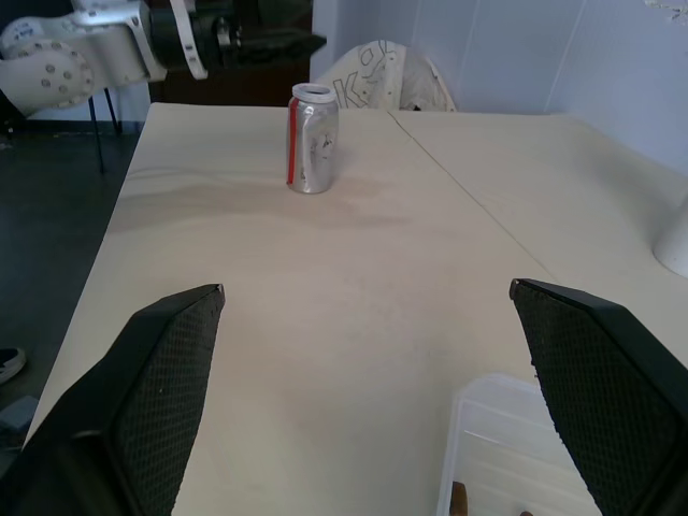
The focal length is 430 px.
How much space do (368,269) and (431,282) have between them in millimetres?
55

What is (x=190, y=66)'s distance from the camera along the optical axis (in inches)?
13.07

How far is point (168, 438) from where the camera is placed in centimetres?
6.9

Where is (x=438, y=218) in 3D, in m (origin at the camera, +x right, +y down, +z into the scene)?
(0.109, -0.042, 0.453)

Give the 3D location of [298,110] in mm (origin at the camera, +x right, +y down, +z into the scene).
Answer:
(-37, -144, 413)

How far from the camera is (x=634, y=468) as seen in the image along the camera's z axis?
2.46 inches

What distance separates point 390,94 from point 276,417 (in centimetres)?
120.4

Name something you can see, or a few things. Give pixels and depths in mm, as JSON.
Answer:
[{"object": "silver can", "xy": [312, 140], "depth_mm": 425}]

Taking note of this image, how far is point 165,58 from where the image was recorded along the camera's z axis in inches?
12.97

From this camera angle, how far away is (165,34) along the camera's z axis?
1.046 ft

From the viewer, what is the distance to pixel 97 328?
0.29 m

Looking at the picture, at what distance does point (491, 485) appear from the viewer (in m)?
0.22

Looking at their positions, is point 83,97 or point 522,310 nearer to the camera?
point 522,310

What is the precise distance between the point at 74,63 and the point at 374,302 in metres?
0.28

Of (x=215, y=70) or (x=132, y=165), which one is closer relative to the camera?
(x=215, y=70)

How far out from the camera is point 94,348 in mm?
273

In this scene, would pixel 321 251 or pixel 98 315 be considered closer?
pixel 98 315
